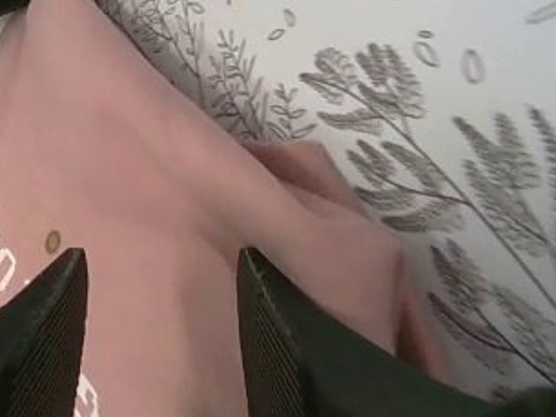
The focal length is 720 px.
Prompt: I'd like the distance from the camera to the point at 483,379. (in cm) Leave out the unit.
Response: 12.0

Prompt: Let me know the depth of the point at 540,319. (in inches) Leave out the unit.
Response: 4.4

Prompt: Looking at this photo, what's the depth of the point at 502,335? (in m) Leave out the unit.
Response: 0.118

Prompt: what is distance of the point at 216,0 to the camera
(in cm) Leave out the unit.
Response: 18.2

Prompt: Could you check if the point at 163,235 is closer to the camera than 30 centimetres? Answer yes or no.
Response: yes

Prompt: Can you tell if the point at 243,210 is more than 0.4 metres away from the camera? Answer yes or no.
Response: no

